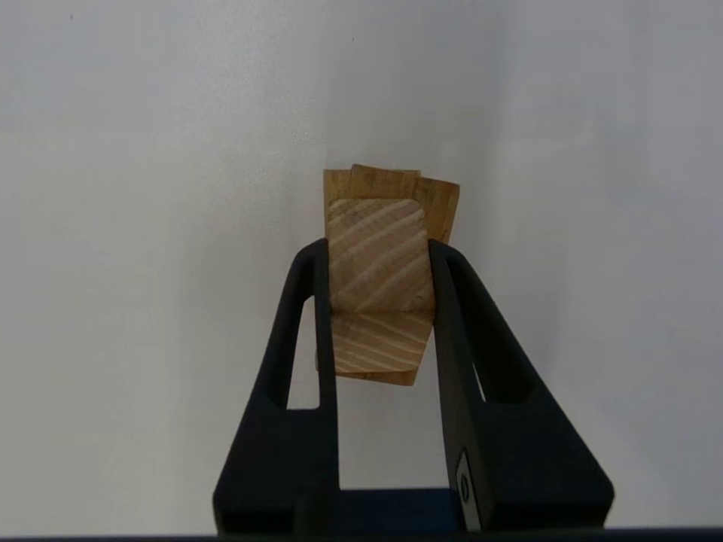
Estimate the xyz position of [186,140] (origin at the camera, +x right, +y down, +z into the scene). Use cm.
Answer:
(-5.9, -4.4, 16.2)

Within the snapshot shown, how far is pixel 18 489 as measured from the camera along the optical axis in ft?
0.60

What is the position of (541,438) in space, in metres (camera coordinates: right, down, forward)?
(0.028, 0.026, 0.077)

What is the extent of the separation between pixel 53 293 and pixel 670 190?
0.23 metres

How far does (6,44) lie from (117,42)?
0.115 feet

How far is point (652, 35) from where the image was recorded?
16.6 centimetres

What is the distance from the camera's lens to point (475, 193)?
173 millimetres

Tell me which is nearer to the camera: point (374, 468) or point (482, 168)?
point (482, 168)

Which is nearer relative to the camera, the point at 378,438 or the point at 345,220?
the point at 345,220

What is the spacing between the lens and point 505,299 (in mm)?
182

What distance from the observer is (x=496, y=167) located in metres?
0.17

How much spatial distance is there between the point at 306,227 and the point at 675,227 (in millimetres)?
135

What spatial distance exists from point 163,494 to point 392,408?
98mm

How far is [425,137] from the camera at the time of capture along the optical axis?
168mm

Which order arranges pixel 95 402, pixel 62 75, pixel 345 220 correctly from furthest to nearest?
pixel 95 402 → pixel 62 75 → pixel 345 220

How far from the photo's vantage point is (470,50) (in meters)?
0.16

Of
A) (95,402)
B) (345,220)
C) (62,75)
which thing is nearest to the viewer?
(345,220)

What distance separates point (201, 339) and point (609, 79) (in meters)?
0.17

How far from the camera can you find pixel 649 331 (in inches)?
7.44

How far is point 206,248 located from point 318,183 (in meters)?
0.05

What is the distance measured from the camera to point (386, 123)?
0.17 m

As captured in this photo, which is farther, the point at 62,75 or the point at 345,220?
the point at 62,75

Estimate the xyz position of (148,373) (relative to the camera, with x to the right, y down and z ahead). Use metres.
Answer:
(-0.079, 0.038, 0.178)
